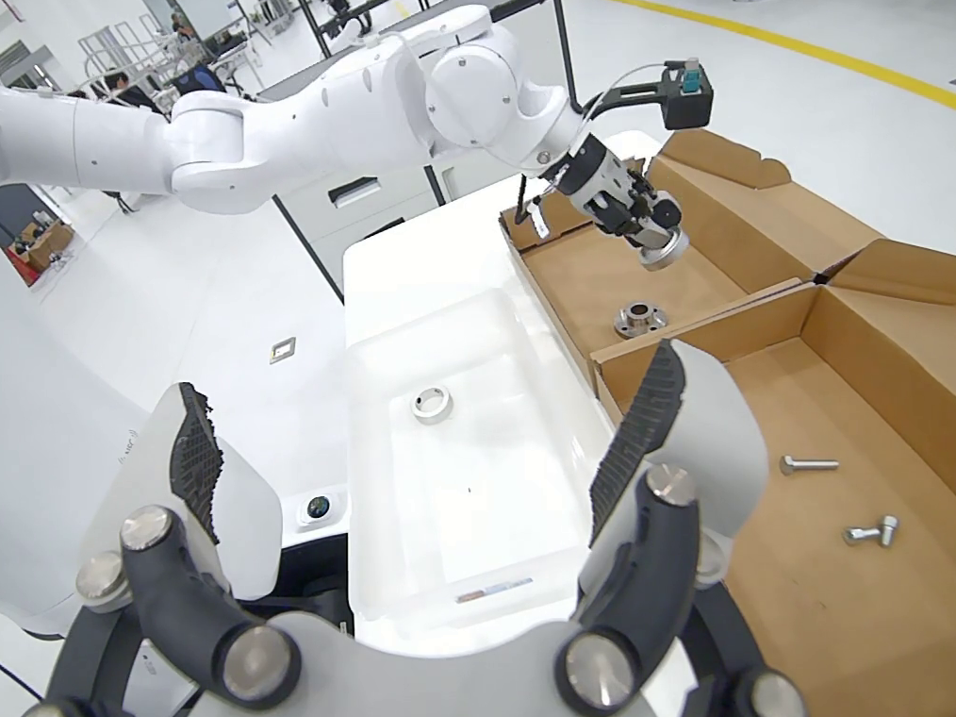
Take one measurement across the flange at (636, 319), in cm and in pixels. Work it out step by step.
Real span ≈ 5.7 cm
Endpoints: (613, 327), (663, 310)
Apparent span = sqrt((663 - 613)^2 + (327 - 310)^2) = 53 px
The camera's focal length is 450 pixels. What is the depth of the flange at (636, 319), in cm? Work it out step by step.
Distance = focal length * real span / apparent span = 450 * 5.7 / 53 = 48.4 cm
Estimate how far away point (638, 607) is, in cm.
6.2
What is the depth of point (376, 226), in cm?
117.9
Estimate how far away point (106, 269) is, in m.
3.884
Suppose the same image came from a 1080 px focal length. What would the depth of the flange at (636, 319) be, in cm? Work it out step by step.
Distance = focal length * real span / apparent span = 1080 * 5.7 / 53 = 116.2 cm
